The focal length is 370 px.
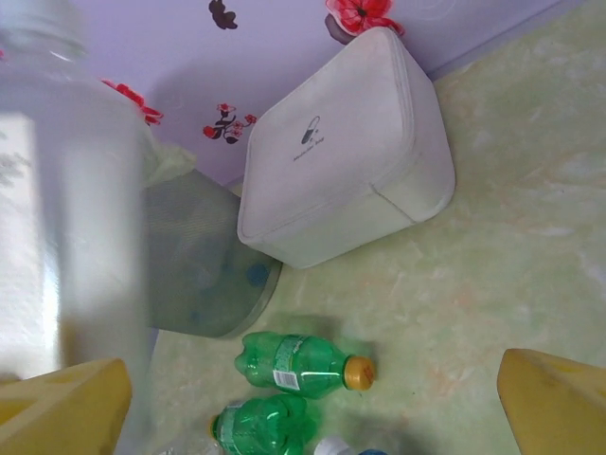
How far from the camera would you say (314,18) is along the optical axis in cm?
45.6

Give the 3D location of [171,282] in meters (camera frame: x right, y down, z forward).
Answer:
(-0.157, 0.064, 0.431)

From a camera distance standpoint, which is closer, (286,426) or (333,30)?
(286,426)

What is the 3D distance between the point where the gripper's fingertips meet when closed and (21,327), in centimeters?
11.6

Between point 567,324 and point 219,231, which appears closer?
point 567,324

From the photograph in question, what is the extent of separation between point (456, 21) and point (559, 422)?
47.8cm

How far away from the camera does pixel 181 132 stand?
68.0 cm

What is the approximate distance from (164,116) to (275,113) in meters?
0.239

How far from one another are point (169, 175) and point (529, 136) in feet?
1.246

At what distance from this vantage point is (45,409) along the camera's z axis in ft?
0.220

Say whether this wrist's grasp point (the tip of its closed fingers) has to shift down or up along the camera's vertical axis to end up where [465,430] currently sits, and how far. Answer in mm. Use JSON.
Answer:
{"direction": "down", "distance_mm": 122}

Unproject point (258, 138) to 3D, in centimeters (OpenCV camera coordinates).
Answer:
(-6.8, -12.9, 53.4)

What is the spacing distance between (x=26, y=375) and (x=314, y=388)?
0.265 meters

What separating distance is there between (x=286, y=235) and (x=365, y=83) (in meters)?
0.189

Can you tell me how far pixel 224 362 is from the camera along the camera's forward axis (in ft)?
1.758

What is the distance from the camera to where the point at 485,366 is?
294 millimetres

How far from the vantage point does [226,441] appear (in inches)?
15.16

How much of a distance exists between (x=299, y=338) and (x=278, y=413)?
2.87 inches

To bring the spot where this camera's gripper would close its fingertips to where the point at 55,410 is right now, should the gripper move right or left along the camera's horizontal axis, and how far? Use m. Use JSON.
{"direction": "left", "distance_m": 0.049}

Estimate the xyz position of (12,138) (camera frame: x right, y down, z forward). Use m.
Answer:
(-0.108, -0.033, 0.134)

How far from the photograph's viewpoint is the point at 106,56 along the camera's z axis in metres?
0.547

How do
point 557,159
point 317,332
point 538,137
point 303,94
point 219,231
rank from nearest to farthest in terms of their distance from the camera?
point 557,159, point 538,137, point 317,332, point 219,231, point 303,94

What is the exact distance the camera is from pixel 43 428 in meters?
0.066

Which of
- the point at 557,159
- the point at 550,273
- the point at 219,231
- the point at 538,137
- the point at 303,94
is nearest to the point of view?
the point at 550,273

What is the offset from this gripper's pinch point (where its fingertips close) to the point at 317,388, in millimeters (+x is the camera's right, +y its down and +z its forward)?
(10, 118, 261)

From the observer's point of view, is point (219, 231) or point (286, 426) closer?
point (286, 426)

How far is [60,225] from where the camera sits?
0.142 meters
